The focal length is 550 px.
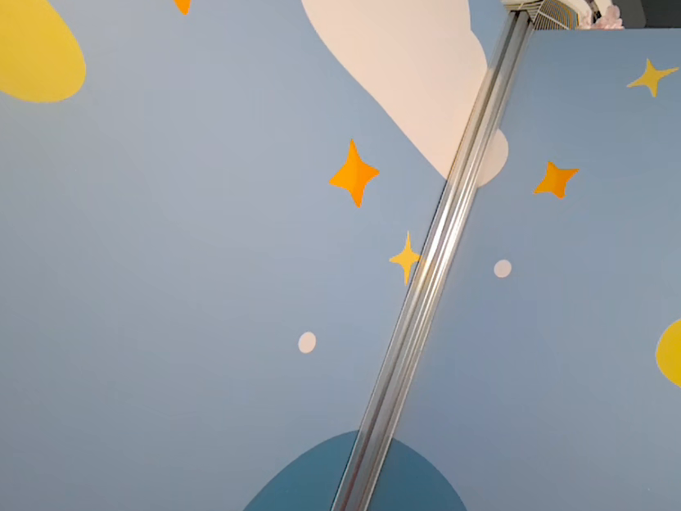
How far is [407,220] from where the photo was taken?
720 millimetres

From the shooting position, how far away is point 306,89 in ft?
1.949

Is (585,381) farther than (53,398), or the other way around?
(585,381)

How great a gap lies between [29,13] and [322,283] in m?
0.324

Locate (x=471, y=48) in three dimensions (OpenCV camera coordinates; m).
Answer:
(0.178, -0.248, 0.737)

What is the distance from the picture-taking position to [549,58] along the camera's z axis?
74.0 centimetres

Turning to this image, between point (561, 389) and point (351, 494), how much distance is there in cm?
31.5

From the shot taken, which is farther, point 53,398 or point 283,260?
point 283,260

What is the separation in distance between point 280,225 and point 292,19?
18.1cm

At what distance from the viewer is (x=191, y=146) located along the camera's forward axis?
0.534m

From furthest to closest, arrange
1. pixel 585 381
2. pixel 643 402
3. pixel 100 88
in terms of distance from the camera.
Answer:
pixel 585 381 → pixel 643 402 → pixel 100 88

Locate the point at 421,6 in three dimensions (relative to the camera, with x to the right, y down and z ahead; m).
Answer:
(0.102, -0.262, 0.670)

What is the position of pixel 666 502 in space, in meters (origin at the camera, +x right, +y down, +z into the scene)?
(0.342, 0.243, 0.494)

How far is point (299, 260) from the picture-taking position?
62.7cm

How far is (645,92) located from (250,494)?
64.8cm

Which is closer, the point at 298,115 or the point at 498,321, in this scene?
the point at 298,115

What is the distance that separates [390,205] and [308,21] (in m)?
0.209

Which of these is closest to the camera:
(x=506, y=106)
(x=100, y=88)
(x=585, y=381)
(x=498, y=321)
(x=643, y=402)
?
(x=100, y=88)

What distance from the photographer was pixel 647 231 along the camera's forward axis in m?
0.590

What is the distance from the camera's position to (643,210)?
1.969 feet

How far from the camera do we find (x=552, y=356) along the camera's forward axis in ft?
2.045

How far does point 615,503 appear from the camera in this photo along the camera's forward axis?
0.527 metres

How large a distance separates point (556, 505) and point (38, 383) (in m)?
0.508
